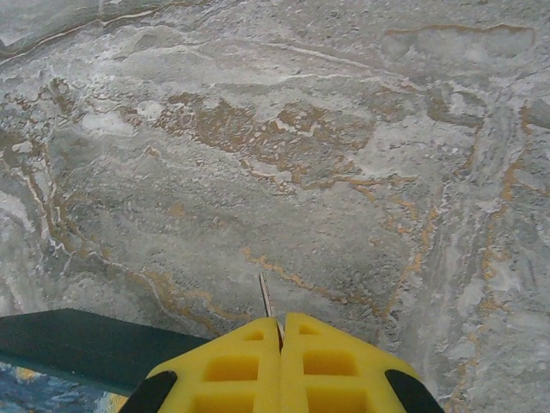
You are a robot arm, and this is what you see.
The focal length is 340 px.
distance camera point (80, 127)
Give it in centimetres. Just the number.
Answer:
21.0
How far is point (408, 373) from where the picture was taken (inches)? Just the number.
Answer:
2.4
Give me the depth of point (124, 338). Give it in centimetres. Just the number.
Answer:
14.7
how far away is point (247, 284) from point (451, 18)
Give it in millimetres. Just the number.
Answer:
170
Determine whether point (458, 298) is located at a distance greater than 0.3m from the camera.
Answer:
No
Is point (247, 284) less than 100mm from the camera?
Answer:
No
